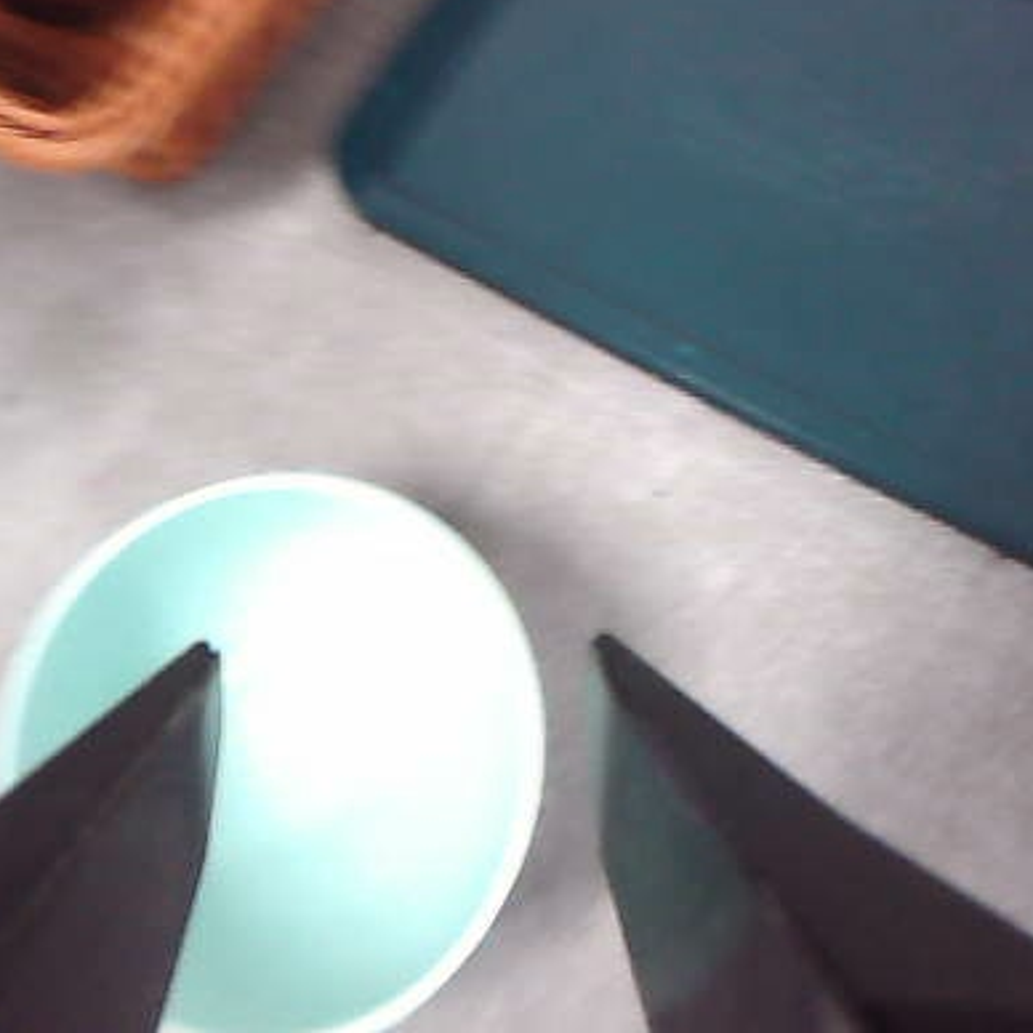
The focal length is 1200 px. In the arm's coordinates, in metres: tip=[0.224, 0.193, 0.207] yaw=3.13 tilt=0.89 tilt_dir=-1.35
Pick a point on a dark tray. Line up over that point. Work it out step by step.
Dark tray: pixel (863, 166)
Going straight down, the gripper lands at: (610, 872)
Offset right in the picture ≈ 0.084 m
Offset up in the picture ≈ 0.178 m
Picture right, in the arm's axes = (cos(yaw), sin(yaw)) = (cos(3.13), sin(3.13)) = (-1.000, 0.012)
Picture up, in the arm's axes = (-sin(yaw), cos(yaw)) = (-0.012, -1.000)
Move = offset right · picture right + offset up · picture up = 0.084 · (-1.000, 0.012) + 0.178 · (-0.012, -1.000) = (-0.086, -0.177) m
New position = tip + move = (0.224, 0.193) + (-0.086, -0.177) = (0.138, 0.016) m
Distance to move = √((-0.086)² + (-0.177)²) = 0.197 m
Already lined up (within 0.02 m)? 0.197 ≥ 0.02, so no
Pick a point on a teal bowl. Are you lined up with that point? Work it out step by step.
Teal bowl: pixel (379, 773)
Going straight down, the gripper lands at: (610, 872)
Offset right in the picture ≈ -0.054 m
Offset up in the picture ≈ 0.023 m
Picture right, in the arm's axes = (cos(yaw), sin(yaw)) = (cos(3.13), sin(3.13)) = (-1.000, 0.012)
Picture up, in the arm's axes = (-sin(yaw), cos(yaw)) = (-0.012, -1.000)
Move = offset right · picture right + offset up · picture up = -0.054 · (-1.000, 0.012) + 0.023 · (-0.012, -1.000) = (0.054, -0.024) m
New position = tip + move = (0.224, 0.193) + (0.054, -0.024) = (0.278, 0.169) m
Distance to move = √(0.054² + (-0.024)²) = 0.059 m
Lined up (within 0.02 m)? 0.059 ≥ 0.02, so no
